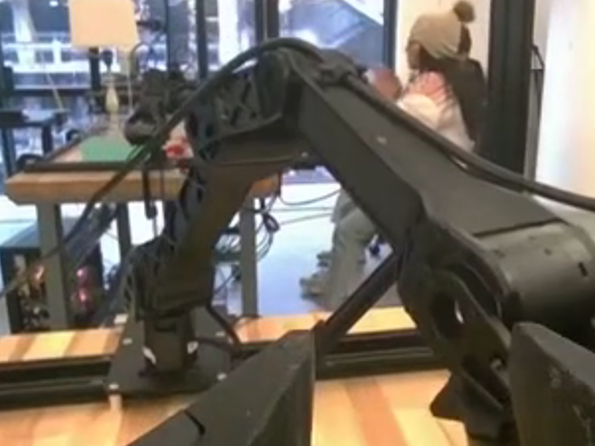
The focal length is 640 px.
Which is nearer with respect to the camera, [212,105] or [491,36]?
[212,105]

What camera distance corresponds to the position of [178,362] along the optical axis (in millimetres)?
682

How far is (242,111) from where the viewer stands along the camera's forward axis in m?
0.401

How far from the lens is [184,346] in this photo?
68.5cm

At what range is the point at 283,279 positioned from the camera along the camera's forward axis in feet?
10.294

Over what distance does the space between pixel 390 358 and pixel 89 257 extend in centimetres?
217.0

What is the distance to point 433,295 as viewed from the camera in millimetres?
251

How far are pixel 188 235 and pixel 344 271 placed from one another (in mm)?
2318

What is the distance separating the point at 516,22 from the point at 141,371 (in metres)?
0.526

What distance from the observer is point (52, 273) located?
208.3 centimetres

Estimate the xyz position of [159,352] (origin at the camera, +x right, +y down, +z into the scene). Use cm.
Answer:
(-14.2, 13.6, 68.1)

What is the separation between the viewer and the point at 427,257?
257 mm

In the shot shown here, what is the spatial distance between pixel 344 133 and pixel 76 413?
0.482m

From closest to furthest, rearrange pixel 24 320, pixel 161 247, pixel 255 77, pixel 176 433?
pixel 176 433 < pixel 255 77 < pixel 161 247 < pixel 24 320

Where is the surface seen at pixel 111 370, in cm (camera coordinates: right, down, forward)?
(-19.6, 15.7, 69.8)

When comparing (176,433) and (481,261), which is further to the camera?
(481,261)

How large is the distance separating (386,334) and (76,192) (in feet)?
4.516

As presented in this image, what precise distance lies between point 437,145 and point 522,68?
37.5cm

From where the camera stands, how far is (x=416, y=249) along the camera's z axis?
26.4 centimetres

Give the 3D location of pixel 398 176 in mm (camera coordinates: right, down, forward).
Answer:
(46, -21, 285)

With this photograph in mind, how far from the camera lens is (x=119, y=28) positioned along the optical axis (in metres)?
2.671

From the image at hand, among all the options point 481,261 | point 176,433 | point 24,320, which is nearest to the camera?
point 176,433

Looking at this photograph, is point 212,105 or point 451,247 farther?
point 212,105
